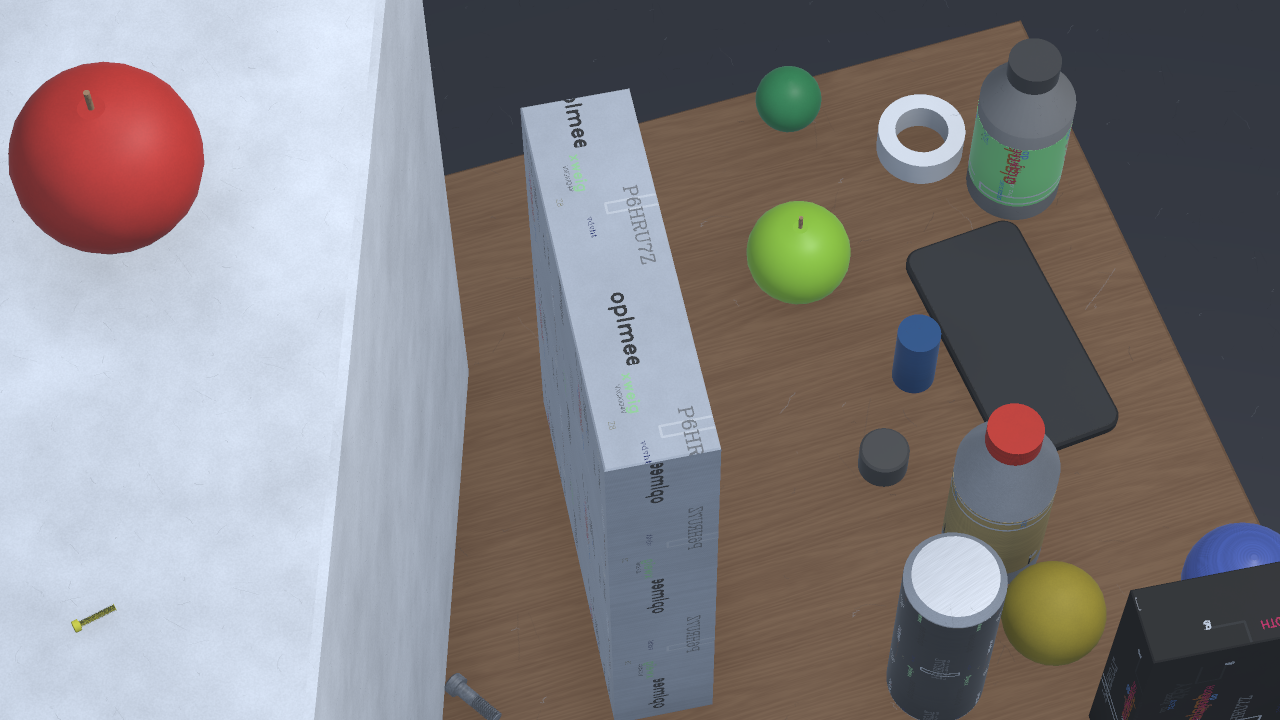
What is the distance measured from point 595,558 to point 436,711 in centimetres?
13.5

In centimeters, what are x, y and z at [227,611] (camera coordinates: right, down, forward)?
(-15.3, 9.3, 105.9)

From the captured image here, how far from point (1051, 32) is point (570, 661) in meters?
1.256

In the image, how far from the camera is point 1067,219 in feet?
5.585

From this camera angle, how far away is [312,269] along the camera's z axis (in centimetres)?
113.2

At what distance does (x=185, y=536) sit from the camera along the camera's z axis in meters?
1.074

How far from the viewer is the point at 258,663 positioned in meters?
1.048

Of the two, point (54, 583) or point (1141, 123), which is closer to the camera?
point (54, 583)

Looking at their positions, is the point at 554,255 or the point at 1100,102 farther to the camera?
the point at 1100,102

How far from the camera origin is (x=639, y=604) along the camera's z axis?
1.418m

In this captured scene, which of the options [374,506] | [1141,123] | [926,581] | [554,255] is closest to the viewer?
[374,506]

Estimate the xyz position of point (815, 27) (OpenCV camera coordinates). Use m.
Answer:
(0.163, -0.310, 2.655)

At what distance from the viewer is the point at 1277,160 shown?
2.578 metres

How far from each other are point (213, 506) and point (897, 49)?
1.648 metres

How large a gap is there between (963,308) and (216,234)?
63.4 centimetres

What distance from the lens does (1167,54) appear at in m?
2.637

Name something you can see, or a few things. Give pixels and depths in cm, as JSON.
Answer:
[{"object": "phone", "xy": [1010, 332], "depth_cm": 165.5}, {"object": "ball", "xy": [1054, 613], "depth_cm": 151.7}]

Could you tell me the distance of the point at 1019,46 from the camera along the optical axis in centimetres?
161.2
